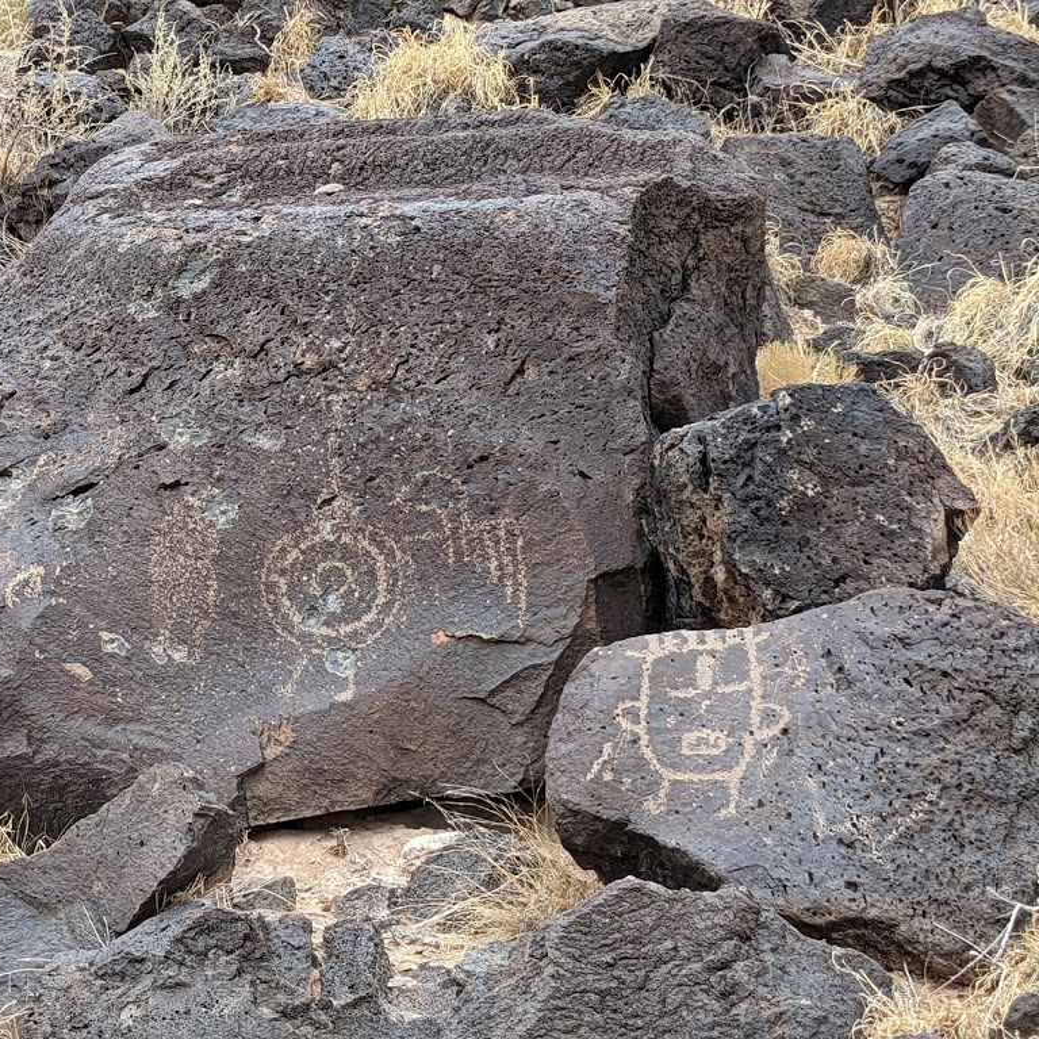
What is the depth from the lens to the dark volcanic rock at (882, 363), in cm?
591.4
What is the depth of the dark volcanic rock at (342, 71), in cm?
807.0
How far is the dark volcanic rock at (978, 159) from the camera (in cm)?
700.4
